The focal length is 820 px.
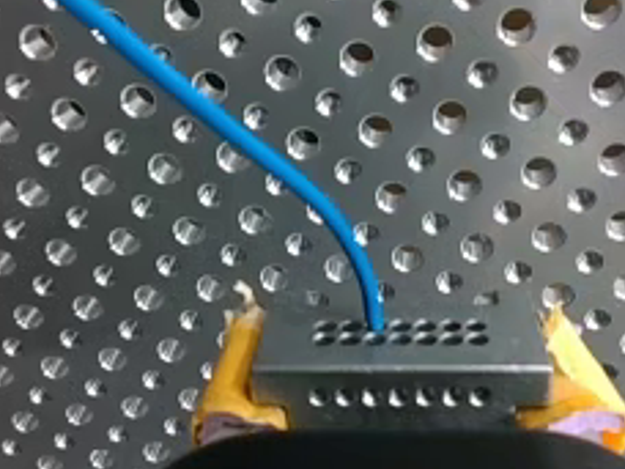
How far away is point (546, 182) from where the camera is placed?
218 millimetres

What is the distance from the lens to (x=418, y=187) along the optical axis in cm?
22.3

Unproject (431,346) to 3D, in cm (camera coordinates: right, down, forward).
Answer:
(1.7, 1.6, 11.7)

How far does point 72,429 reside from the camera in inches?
11.34

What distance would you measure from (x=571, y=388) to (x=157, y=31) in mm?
144

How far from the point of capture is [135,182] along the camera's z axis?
23.6 centimetres

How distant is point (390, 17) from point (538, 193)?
61mm

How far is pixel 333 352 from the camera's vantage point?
11.8cm

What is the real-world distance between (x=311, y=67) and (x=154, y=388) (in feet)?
0.401

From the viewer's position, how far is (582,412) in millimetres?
111

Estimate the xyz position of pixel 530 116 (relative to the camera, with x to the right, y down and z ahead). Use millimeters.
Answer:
(56, -30, 209)

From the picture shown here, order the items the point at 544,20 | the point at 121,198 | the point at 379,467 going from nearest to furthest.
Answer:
the point at 379,467 < the point at 544,20 < the point at 121,198

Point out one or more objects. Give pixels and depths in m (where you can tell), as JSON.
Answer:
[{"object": "blue cable", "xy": [198, 100]}, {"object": "grey connector", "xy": [401, 355], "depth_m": 0.116}]

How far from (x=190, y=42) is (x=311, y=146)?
4.2cm

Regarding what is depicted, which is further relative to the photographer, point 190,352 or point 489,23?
point 190,352

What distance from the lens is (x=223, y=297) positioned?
0.251 m

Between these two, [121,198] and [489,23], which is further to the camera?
[121,198]

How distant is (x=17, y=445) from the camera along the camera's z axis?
29.9cm
